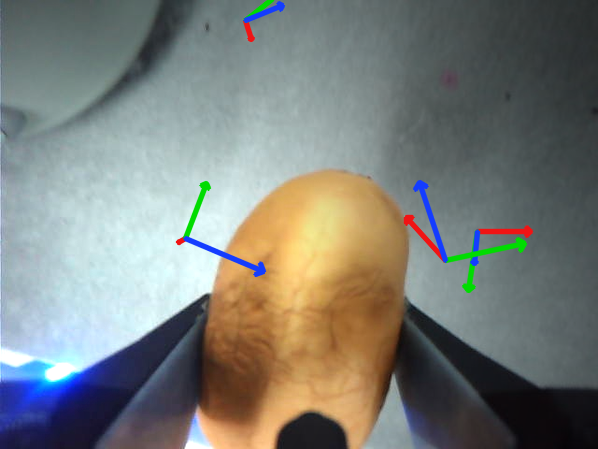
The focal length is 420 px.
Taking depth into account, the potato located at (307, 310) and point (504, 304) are 23.2 cm apart.
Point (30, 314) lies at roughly 31.7 cm from the camera.
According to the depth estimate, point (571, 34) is 26.0 cm from the camera.
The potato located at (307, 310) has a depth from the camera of 9.0 cm.
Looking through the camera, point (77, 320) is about 31.3 cm away.
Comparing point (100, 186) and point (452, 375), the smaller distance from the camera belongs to point (452, 375).
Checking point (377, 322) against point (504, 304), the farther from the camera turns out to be point (504, 304).
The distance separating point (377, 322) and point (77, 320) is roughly 28.9 cm.
